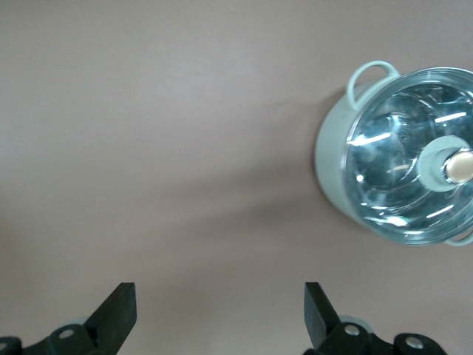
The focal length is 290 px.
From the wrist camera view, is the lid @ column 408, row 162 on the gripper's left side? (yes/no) no
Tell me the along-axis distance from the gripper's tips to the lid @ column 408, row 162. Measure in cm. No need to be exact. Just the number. 28
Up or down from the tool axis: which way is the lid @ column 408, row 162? up
